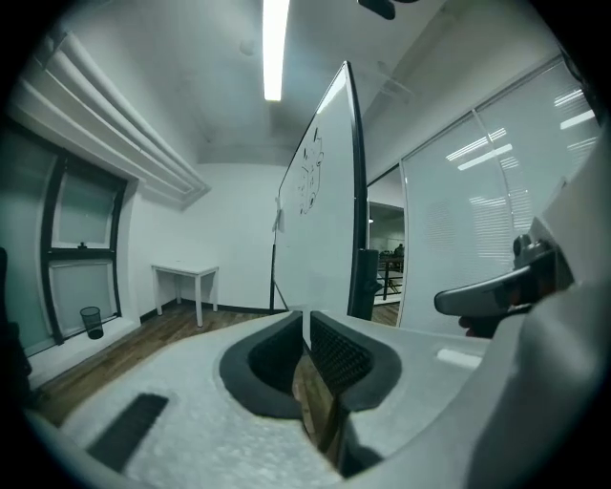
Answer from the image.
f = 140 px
From the viewpoint of this photo, pixel [302, 372] is 1.08m away.
Straight-line distance, pixel [267, 209] to pixel [393, 125]: 2.46m.
From where the picture was taken, pixel [267, 209] is about 2.28m away.
The estimated depth of pixel [420, 213] from the camera is 1.38m.
Pixel [393, 125] sits 1.69m from the camera.
The range from the camera to pixel [243, 138] is 2.32m.
The z-distance from the camera to pixel [208, 242] is 2.10m.
In this image, the depth of pixel [377, 168] is roughly 2.17m.
